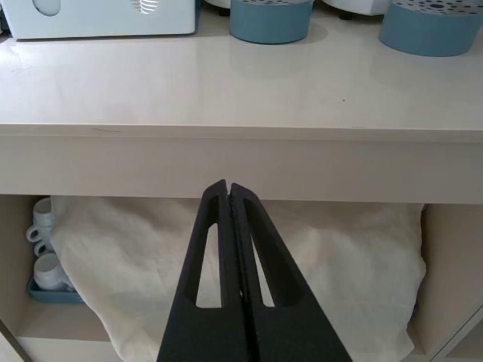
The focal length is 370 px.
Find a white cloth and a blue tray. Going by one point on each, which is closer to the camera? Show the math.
White cloth: at (120, 235), depth ≈ 70.7 cm
Blue tray: at (51, 296), depth ≈ 78.2 cm
Depths: 70.7 < 78.2
Closer to the camera: white cloth
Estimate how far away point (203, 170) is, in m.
0.416
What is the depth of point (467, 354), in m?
0.698
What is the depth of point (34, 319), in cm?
76.7
